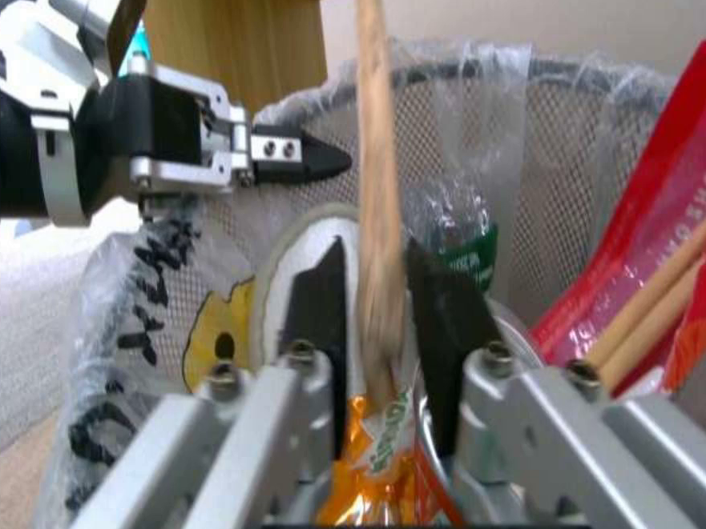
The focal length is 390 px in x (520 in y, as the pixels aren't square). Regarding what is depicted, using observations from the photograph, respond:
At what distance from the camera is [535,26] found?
83.2cm

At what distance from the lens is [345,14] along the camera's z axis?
0.974m

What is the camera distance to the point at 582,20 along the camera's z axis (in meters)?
0.795

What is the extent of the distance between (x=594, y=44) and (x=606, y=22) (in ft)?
0.112

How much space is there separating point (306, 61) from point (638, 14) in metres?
0.648

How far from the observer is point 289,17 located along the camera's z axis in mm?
625

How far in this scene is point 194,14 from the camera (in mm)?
459

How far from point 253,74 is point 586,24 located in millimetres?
685

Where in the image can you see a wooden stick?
[375,143]

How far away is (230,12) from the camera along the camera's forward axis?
20.12 inches

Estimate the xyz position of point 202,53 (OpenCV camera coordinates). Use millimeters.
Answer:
(-184, -193, 471)

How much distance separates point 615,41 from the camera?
0.783m

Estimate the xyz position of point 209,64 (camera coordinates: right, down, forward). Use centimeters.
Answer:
(-17.9, -18.7, 48.2)

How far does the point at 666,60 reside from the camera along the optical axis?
75.8 centimetres
